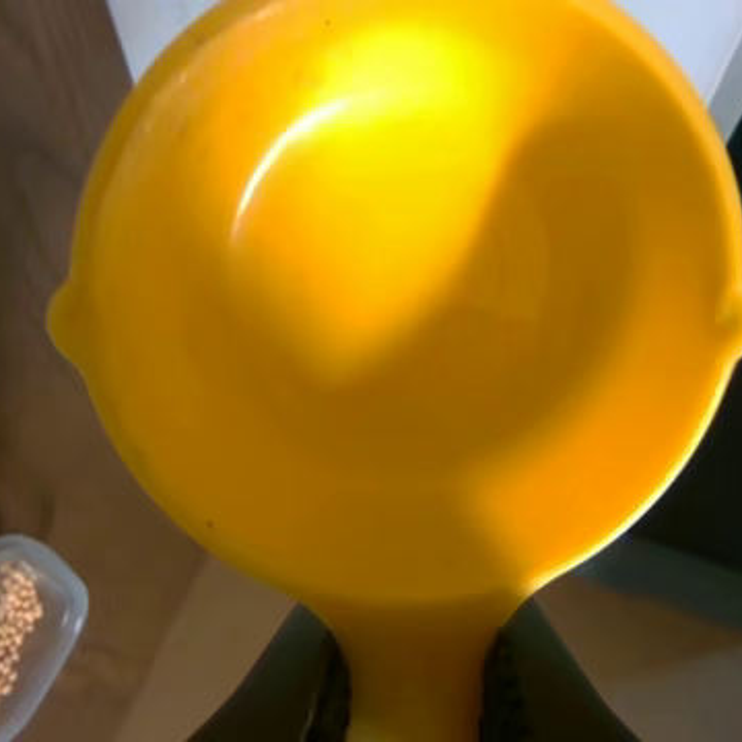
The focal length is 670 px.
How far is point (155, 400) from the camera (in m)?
0.076
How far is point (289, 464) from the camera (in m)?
0.085
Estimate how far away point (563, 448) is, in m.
0.086
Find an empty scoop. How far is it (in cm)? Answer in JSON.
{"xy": [409, 289], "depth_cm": 9.1}
